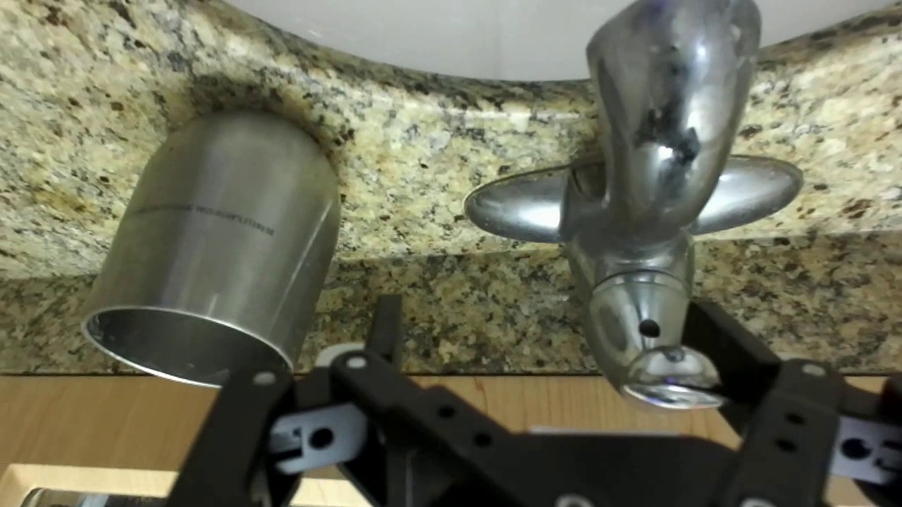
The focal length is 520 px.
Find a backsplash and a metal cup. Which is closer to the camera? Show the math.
Backsplash: pixel (478, 310), depth ≈ 29.3 cm
Metal cup: pixel (219, 240), depth ≈ 18.5 cm
Comparison: 18.5 < 29.3
Answer: metal cup
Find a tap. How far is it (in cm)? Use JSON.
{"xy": [669, 134], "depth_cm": 13.3}
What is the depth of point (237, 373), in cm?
10.8
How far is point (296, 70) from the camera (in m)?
0.217
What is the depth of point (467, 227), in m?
0.294
